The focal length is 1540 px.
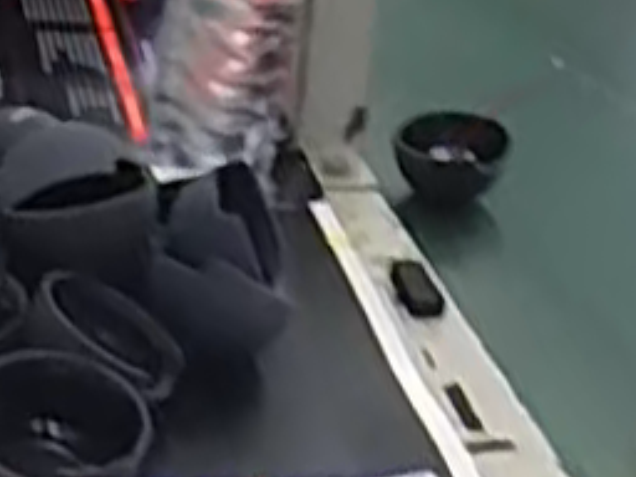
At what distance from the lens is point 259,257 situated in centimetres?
62.7

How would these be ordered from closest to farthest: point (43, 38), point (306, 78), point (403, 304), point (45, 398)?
point (45, 398)
point (403, 304)
point (306, 78)
point (43, 38)

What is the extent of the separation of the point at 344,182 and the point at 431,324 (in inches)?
6.03

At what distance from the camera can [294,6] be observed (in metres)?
0.750

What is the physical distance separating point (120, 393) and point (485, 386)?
6.67 inches

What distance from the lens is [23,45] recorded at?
924 mm

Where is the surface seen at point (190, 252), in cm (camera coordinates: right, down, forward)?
(-5.0, 0.5, 60.4)

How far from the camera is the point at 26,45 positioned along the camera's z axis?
3.039 feet

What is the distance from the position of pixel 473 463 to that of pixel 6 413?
178 mm

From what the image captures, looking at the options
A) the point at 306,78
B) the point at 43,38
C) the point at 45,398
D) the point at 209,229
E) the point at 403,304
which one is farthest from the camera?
the point at 43,38

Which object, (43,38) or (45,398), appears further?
(43,38)

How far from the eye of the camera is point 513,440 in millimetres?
607

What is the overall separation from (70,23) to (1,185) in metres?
0.392

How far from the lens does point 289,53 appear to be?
2.467ft

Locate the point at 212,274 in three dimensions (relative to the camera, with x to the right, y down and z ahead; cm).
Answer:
(-4.2, 1.4, 61.0)

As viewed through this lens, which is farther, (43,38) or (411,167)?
(43,38)

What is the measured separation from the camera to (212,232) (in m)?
0.598

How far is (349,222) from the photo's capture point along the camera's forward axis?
2.511 ft

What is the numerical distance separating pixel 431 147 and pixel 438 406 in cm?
22.2

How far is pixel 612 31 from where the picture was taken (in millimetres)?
1740

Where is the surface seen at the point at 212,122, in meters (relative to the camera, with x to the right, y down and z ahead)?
(-0.052, -0.057, 0.753)

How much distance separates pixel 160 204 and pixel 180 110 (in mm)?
139

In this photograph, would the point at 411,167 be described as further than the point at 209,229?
Yes
